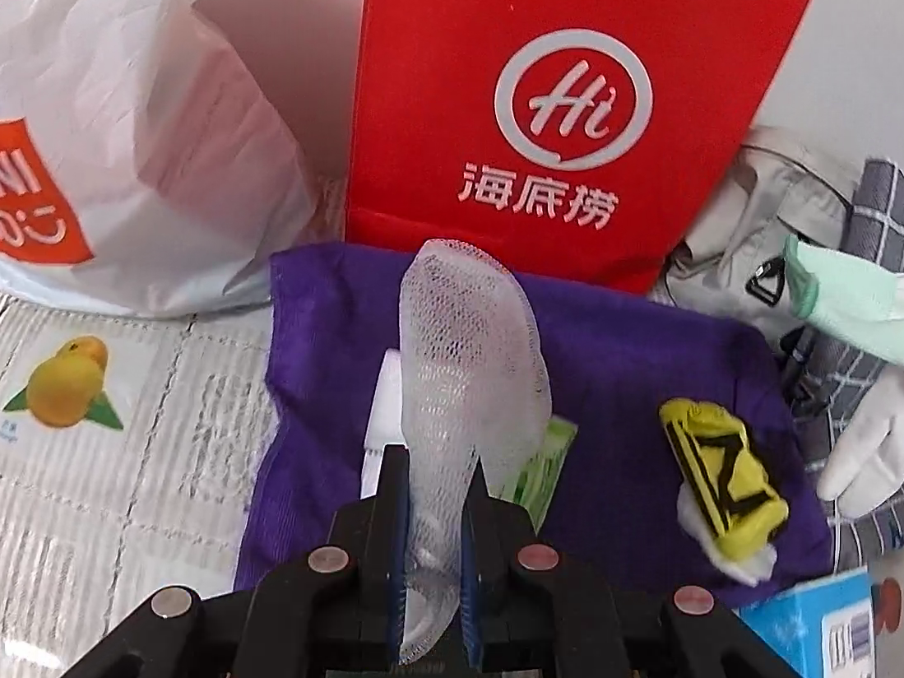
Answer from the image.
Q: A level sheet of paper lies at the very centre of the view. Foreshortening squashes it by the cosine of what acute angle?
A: approximately 37 deg
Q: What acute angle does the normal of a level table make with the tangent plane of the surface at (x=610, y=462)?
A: approximately 88 deg
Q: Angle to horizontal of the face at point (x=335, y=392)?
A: approximately 28 deg
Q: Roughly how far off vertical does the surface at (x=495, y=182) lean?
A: approximately 2 deg
